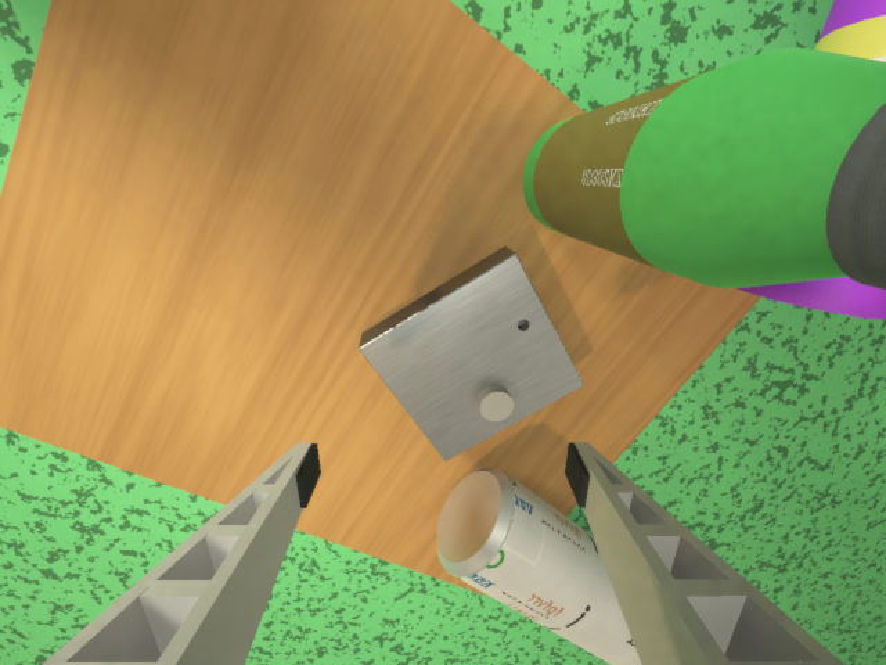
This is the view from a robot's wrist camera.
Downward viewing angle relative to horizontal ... 68 degrees
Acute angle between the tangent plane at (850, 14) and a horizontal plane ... 85 degrees
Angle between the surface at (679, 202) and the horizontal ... 70 degrees
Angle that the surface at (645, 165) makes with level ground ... 90 degrees
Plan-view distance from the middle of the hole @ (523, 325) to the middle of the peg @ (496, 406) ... 38 millimetres
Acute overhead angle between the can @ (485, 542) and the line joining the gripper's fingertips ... 43 degrees
